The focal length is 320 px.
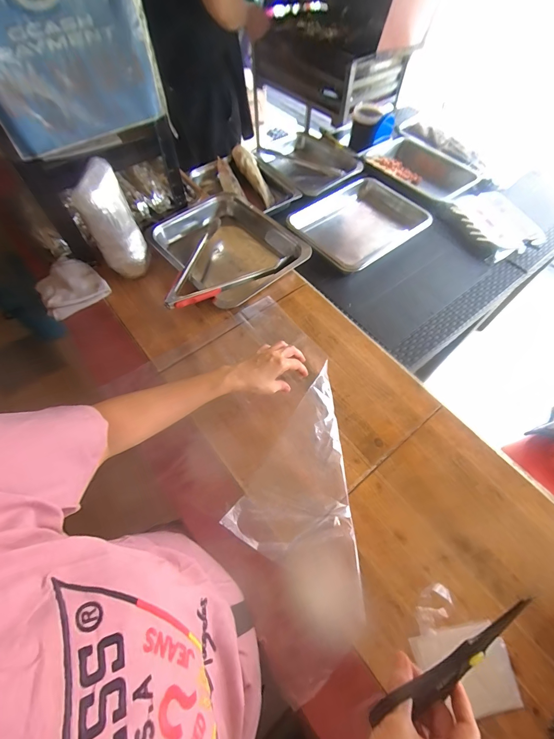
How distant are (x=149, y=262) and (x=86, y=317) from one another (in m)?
0.19

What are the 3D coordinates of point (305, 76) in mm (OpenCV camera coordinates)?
(116, -1169, 1263)

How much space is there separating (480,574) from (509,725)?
0.16 metres

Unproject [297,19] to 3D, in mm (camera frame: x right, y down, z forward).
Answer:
(77, -1313, 1186)

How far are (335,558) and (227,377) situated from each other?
0.32 metres

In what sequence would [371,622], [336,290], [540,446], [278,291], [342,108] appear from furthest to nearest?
1. [342,108]
2. [540,446]
3. [336,290]
4. [278,291]
5. [371,622]

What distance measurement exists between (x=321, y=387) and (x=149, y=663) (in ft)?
1.47

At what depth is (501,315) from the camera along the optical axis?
1694mm

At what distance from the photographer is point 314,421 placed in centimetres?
57.0

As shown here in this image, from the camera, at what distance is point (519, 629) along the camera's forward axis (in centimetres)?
45.1

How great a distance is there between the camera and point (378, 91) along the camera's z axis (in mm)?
1299

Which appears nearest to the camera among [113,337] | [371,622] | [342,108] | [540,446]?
[371,622]

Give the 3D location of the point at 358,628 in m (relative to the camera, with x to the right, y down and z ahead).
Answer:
(0.113, 0.360, 0.440)

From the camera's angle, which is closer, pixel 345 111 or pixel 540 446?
pixel 540 446

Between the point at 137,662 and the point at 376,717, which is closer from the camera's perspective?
the point at 137,662

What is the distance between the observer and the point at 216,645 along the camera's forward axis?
0.977 ft

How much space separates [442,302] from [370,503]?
1.975 feet

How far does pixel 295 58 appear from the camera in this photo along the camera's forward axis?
3.851 ft

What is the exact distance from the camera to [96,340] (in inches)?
25.85

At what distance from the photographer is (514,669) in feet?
1.42

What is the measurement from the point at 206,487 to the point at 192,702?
31.9 centimetres

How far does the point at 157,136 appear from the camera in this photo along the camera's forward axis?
25.07 inches

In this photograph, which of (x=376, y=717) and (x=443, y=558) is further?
(x=443, y=558)
